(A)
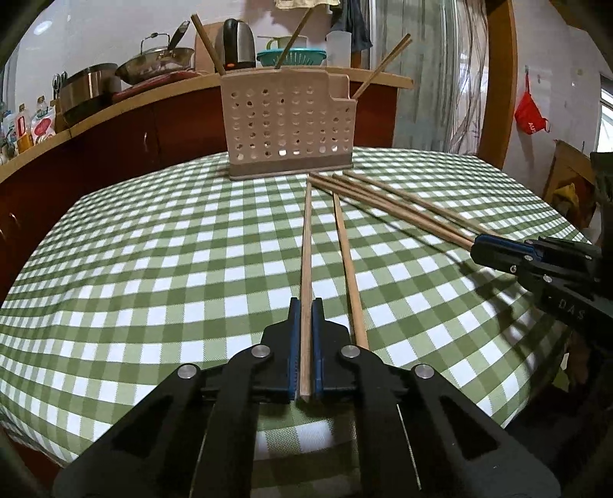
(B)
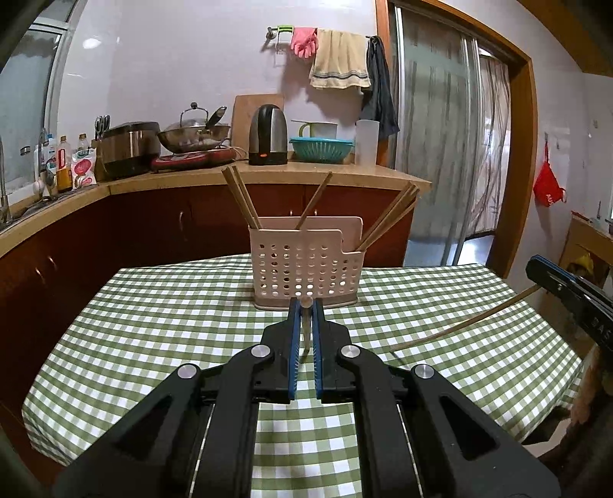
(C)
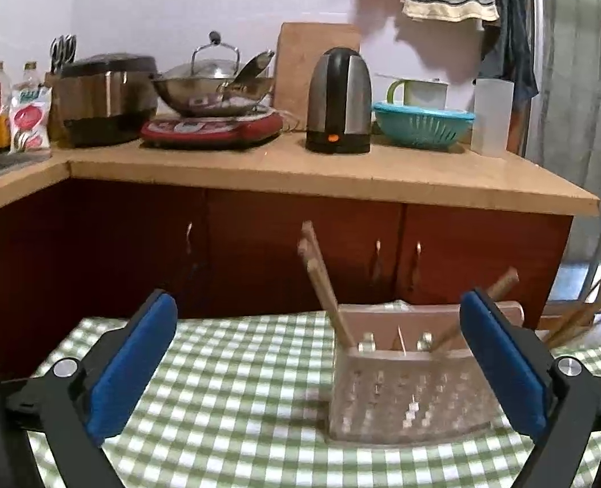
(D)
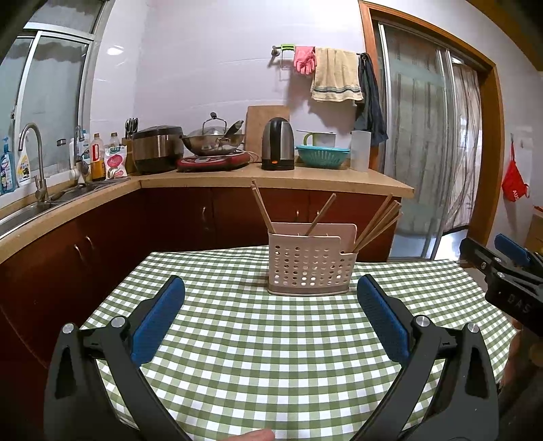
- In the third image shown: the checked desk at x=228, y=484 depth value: 27 cm
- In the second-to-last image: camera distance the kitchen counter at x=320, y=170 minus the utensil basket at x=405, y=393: 32 cm
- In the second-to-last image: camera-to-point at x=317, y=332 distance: 51 cm
